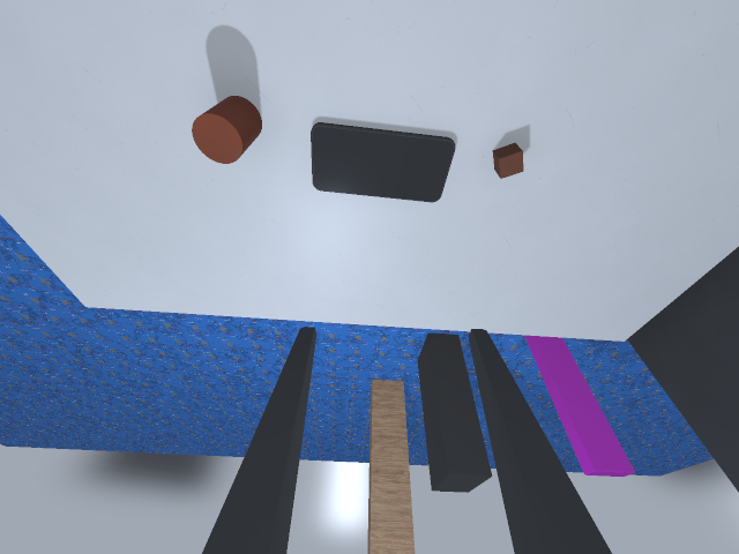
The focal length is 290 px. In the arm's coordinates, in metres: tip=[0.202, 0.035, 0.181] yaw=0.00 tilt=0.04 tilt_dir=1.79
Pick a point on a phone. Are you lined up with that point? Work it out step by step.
Phone: at (380, 162)
Where the gripper would land: (384, 148)
Gap right in the picture ≈ -0.004 m
Gap up in the picture ≈ -0.014 m
Picture right, in the arm's axes = (cos(yaw), sin(yaw)) = (cos(0.00), sin(0.00)) = (1.000, 0.000)
Picture up, in the arm's axes = (-sin(yaw), cos(yaw)) = (0.000, 1.000)
Move = gap right × picture right + gap up × picture up = -0.004 × (1.000, 0.000) + (-0.014) × (0.000, 1.000) = (-0.004, -0.014) m
Target = tip + move = (0.202, 0.035) + (-0.004, -0.014) = (0.198, 0.021) m
Distance to move = √((-0.004)² + (-0.014)²) = 0.015 m
Lined up (within 0.02 m)? 0.015 < 0.02, so yes
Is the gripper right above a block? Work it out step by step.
Block: at (508, 161)
Where the gripper would land: (384, 148)
Gap right in the picture ≈ 0.125 m
Gap up in the picture ≈ -0.006 m
Picture right, in the arm's axes = (cos(yaw), sin(yaw)) = (cos(0.00), sin(0.00)) = (1.000, 0.000)
Picture up, in the arm's axes = (-sin(yaw), cos(yaw)) = (0.000, 1.000)
Move = gap right × picture right + gap up × picture up = 0.125 × (1.000, 0.000) + (-0.006) × (0.000, 1.000) = (0.125, -0.006) m
Target = tip + move = (0.202, 0.035) + (0.125, -0.006) = (0.327, 0.029) m
Distance to move = √(0.125² + (-0.006)²) = 0.125 m
Lined up (within 0.02 m)? 0.125 ≥ 0.02, so no
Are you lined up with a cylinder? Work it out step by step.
Cylinder: at (226, 129)
Where the gripper would land: (384, 148)
Gap right in the picture ≈ -0.134 m
Gap up in the picture ≈ 0.033 m
Picture right, in the arm's axes = (cos(yaw), sin(yaw)) = (cos(0.00), sin(0.00)) = (1.000, 0.000)
Picture up, in the arm's axes = (-sin(yaw), cos(yaw)) = (0.000, 1.000)
Move = gap right × picture right + gap up × picture up = -0.134 × (1.000, 0.000) + 0.033 × (0.000, 1.000) = (-0.134, 0.033) m
Target = tip + move = (0.202, 0.035) + (-0.134, 0.033) = (0.068, 0.068) m
Distance to move = √((-0.134)² + 0.033²) = 0.138 m
Lined up (within 0.02 m)? 0.138 ≥ 0.02, so no
